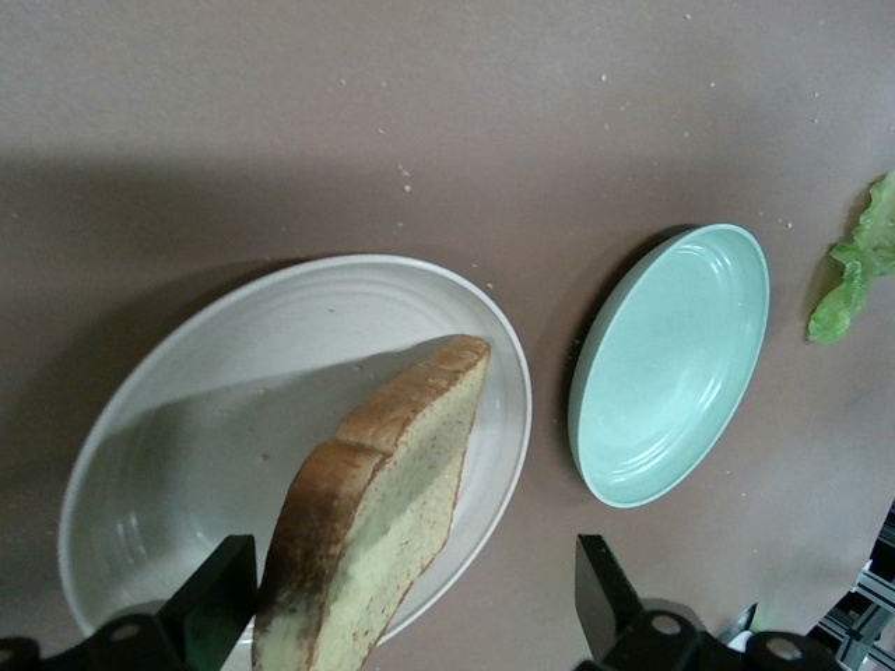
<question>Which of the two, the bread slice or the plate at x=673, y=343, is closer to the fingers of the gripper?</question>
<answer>bread slice</answer>
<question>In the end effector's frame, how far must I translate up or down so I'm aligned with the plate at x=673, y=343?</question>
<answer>up 1.6 inches</answer>
